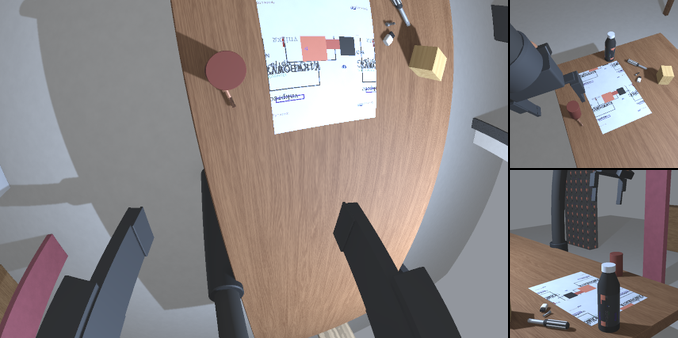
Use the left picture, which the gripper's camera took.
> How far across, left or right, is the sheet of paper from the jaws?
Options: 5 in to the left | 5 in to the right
5 in to the right
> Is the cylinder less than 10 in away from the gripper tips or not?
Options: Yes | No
Yes
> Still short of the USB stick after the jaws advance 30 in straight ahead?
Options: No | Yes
No
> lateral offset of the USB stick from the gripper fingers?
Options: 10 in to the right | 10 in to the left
10 in to the right
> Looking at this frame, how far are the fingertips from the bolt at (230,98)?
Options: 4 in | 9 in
9 in
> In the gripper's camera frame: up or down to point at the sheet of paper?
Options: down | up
up
